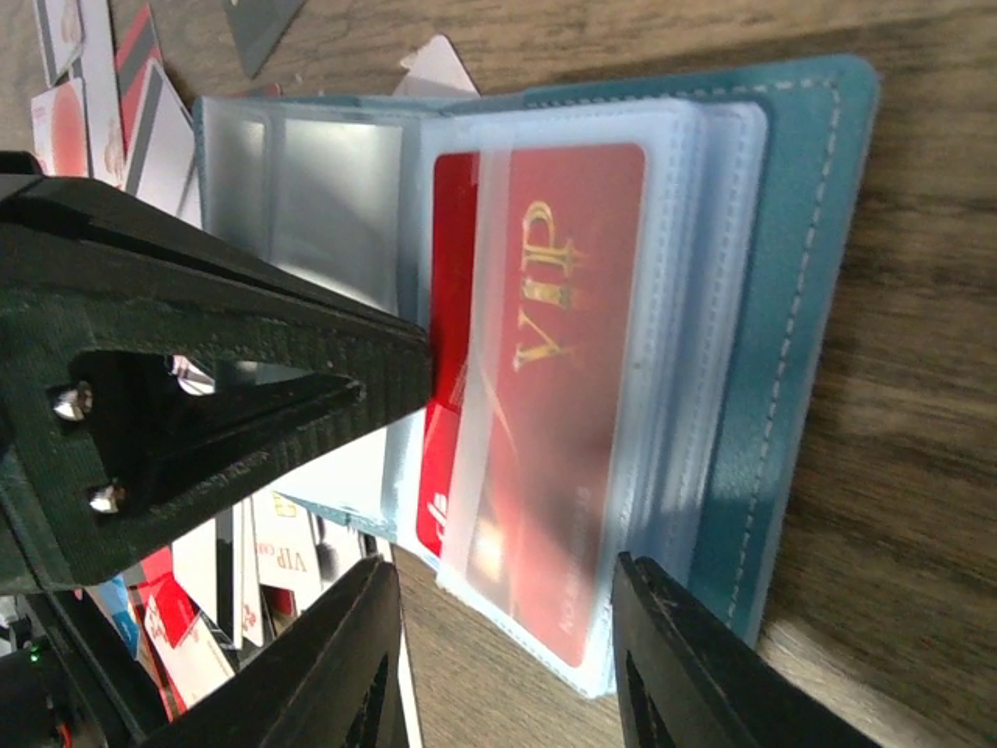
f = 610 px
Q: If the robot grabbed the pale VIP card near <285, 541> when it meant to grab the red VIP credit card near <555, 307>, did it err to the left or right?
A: Left.
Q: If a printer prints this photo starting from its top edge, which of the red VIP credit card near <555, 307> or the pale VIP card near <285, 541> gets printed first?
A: The red VIP credit card.
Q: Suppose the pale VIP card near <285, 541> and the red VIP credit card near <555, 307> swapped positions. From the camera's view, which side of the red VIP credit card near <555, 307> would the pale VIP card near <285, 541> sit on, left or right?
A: Right.
